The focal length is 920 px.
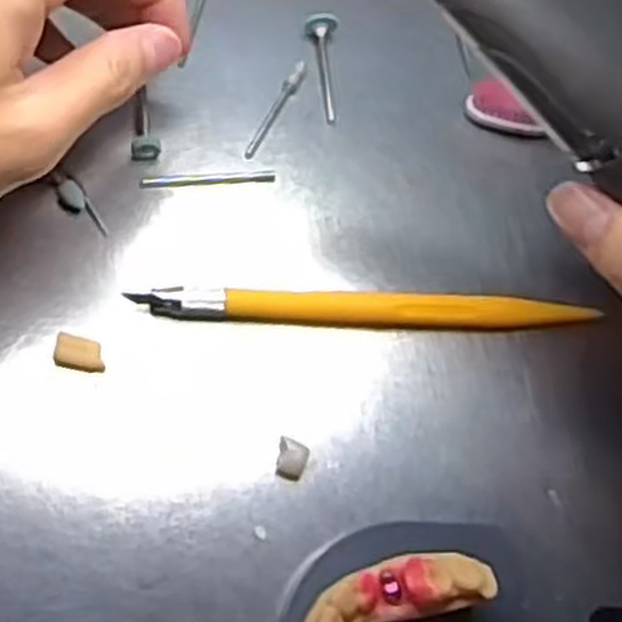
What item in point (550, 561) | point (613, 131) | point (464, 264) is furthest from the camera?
point (464, 264)

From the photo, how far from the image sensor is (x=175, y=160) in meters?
0.30

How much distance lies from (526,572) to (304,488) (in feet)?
0.20

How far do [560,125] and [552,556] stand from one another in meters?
0.12

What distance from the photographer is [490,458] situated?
28.1 cm

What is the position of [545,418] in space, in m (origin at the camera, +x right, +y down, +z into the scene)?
(0.067, 0.030, 0.289)

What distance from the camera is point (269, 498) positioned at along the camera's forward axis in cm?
26.5

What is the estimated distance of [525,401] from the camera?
290 mm

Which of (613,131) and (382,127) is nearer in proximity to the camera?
(613,131)

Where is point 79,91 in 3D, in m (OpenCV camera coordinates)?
(-0.058, -0.055, 0.222)

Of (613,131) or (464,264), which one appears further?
(464,264)

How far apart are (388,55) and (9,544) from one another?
0.670ft

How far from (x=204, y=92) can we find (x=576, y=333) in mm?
141

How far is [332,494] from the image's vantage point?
0.27m

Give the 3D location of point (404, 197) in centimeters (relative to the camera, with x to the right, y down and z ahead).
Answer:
(3.0, -3.8, 30.8)

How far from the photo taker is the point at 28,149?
0.701ft

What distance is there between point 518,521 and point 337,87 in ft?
0.49

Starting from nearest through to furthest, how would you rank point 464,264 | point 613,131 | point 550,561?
point 613,131
point 550,561
point 464,264

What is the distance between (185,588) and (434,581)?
0.07 m

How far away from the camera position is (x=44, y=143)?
0.712 ft

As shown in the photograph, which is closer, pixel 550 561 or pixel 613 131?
pixel 613 131

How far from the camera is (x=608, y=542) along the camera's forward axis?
0.28 m

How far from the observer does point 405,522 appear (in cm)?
27.0
